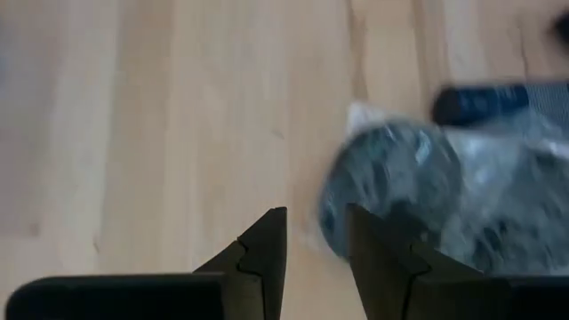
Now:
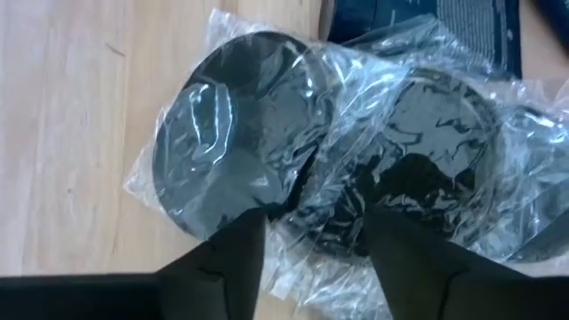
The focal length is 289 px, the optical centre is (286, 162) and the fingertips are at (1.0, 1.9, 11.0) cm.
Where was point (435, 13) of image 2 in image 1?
[530, 105]
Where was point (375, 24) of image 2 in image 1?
[487, 114]
